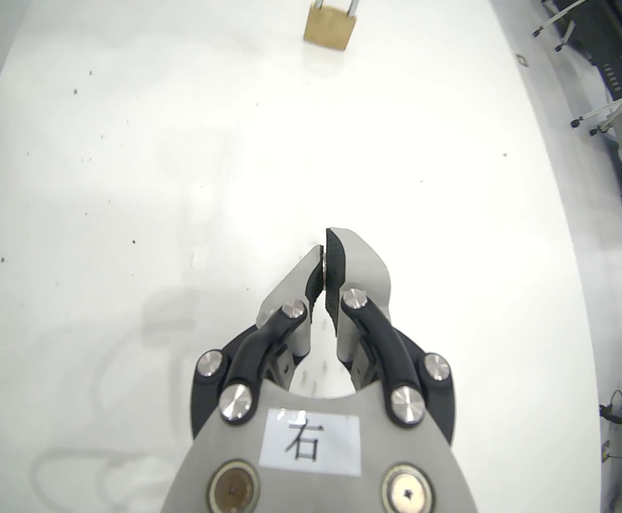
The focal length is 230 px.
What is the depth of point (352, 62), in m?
0.224
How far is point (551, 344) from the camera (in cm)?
21.3
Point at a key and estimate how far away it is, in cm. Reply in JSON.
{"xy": [323, 264], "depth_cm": 11.4}
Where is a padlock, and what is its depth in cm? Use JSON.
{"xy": [330, 25], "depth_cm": 21.3}
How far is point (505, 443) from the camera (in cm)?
18.2
